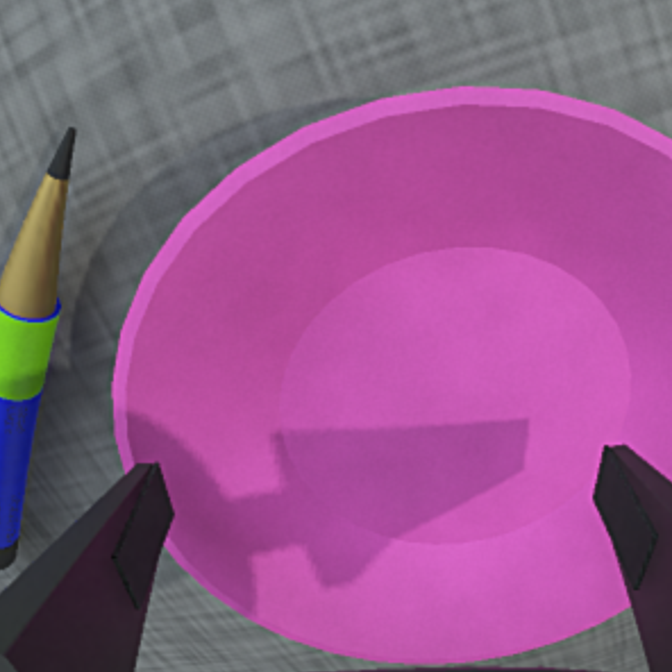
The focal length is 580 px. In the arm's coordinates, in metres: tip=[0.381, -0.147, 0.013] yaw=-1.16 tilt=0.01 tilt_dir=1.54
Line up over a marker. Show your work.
Marker: pixel (17, 371)
Going straight down, the gripper lands at: (381, 437)
Gap right in the picture ≈ -0.085 m
Gap up in the picture ≈ 0.026 m
Picture right, in the arm's axes = (cos(yaw), sin(yaw)) = (cos(-1.16), sin(-1.16)) = (0.399, -0.917)
Picture up, in the arm's axes = (-sin(yaw), cos(yaw)) = (0.917, 0.399)
Move = gap right × picture right + gap up × picture up = -0.085 × (0.399, -0.917) + 0.026 × (0.917, 0.399) = (-0.010, 0.088) m
Target = tip + move = (0.381, -0.147) + (-0.010, 0.088) = (0.371, -0.059) m
Length of the move = √((-0.010)² + 0.088²) = 0.089 m
Lined up already (within 0.02 m)? 0.089 ≥ 0.02, so no
